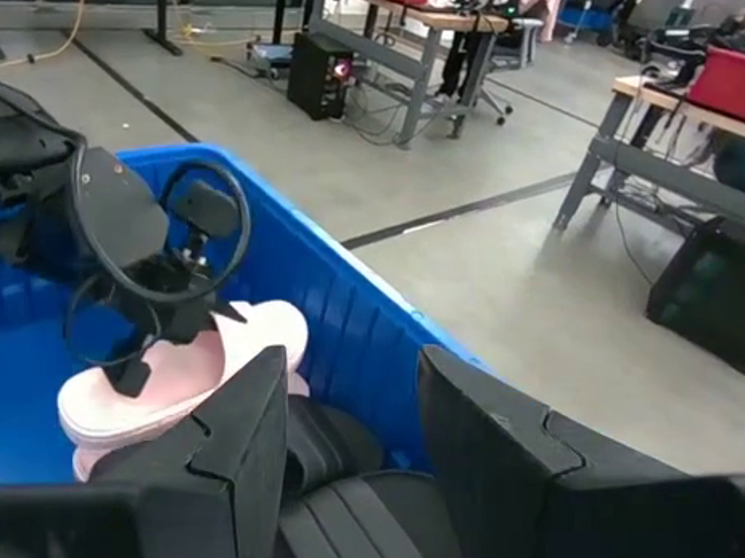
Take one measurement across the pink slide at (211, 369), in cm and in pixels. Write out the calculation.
True span ≈ 23.6 cm
Opposite edges: (64, 427), (306, 332)
Span in the image = √((306 - 64)² + (427 - 332)²) = 260 px
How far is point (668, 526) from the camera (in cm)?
4.4
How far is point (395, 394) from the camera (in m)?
0.48
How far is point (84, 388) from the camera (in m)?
0.43
